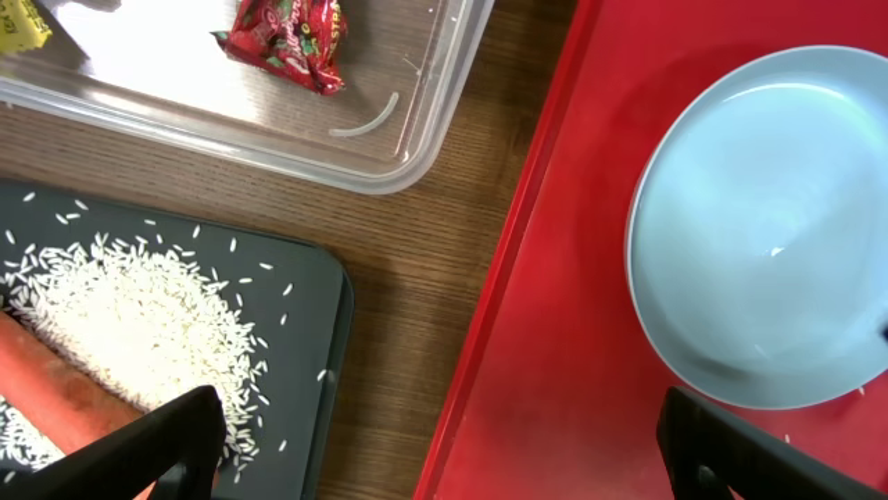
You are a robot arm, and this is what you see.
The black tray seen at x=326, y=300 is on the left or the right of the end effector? Left
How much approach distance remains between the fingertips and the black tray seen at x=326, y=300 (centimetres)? 12.6 centimetres
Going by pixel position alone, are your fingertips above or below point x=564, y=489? Above
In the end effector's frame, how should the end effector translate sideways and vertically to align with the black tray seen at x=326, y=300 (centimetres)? 6.0 centimetres left and 5.3 centimetres down
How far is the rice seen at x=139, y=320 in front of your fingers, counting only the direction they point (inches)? 4.5 inches
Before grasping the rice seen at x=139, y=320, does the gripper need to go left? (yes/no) Yes
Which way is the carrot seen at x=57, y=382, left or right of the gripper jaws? Left
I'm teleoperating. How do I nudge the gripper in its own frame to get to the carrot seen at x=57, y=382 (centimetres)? 18.1 centimetres left, 7.6 centimetres down and 9.0 centimetres forward
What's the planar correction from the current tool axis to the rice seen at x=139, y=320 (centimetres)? 15.2 centimetres left and 5.6 centimetres down
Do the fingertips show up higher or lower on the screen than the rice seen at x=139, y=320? Lower
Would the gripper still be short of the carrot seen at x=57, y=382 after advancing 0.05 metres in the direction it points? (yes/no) Yes
